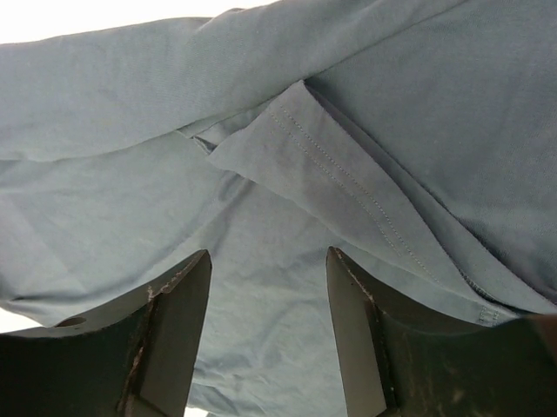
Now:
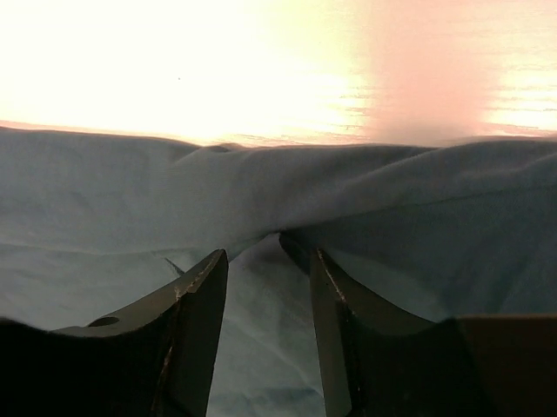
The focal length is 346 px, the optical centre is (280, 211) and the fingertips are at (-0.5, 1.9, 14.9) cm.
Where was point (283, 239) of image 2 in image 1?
[305, 89]
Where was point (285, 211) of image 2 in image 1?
[306, 55]
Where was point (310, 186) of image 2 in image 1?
[328, 25]
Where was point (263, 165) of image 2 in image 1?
[281, 13]
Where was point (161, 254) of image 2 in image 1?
[190, 133]
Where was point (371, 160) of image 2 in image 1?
out of view
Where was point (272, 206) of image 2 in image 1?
[294, 53]
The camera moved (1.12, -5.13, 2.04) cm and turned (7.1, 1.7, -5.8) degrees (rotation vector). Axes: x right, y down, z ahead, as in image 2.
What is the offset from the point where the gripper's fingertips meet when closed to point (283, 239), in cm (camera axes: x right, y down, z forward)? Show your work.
Same point in image 1: (305, 89)
Lens distortion: small
With the camera's turn undone = (305, 89) rotated by (-7.1, -1.7, 5.8) degrees = (304, 138)
Shift in y = 138 - 239 = -101 px
Pixels from centre = 138 - 211 = -73 px
Depth = (focal length · move down - pixels from centre · move ahead) / shift = (346 · (-5.13) - (-73) · 2.04) / (-101) = (-1774.98 - (-148.92)) / (-101) = -1626.06 / (-101) = 16.1 cm
Right of the camera = (x - centre x) · depth / focal length = (283 - 280) · 16.1 / 346 = 0.1 cm
Down from the camera = (y - centre y) · depth / focal length = (239 - 211) · 16.1 / 346 = 1.3 cm
Offset = (right, down, depth) - fingertips = (0.1, 1.3, 16.1) - (-0.5, 1.9, 14.9) = (0.6, -0.6, 1.2) cm
Is that point where the fingertips would close? maybe
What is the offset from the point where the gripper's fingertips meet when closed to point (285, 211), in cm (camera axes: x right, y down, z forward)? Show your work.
Same point in image 1: (306, 55)
Lens distortion: small
With the camera's turn undone = (306, 55) rotated by (-7.1, -1.7, 5.8) degrees = (308, 107)
Shift in y = 107 - 211 = -104 px
Pixels from centre = 107 - 211 = -104 px
Depth = (focal length · move down - pixels from centre · move ahead) / shift = (346 · (-5.13) - (-104) · 2.04) / (-104) = (-1774.98 - (-212.16)) / (-104) = -1562.82 / (-104) = 15.0 cm
Right of the camera = (x - centre x) · depth / focal length = (285 - 280) · 15.0 / 346 = 0.2 cm
Down from the camera = (y - centre y) · depth / focal length = (211 - 211) · 15.0 / 346 = 0.0 cm
Offset = (right, down, depth) - fingertips = (0.2, 0.0, 15.0) - (-0.5, 1.9, 14.9) = (0.7, -1.9, 0.1) cm
Is that point where the fingertips would close? no
